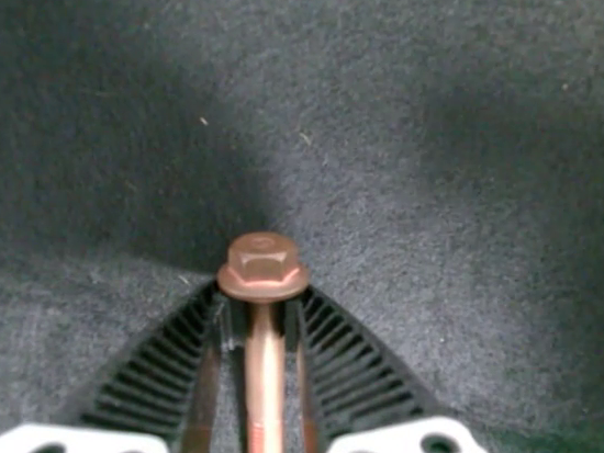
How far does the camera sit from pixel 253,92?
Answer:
About 5in
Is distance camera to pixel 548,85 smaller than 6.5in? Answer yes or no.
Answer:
Yes
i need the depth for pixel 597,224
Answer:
About 5in
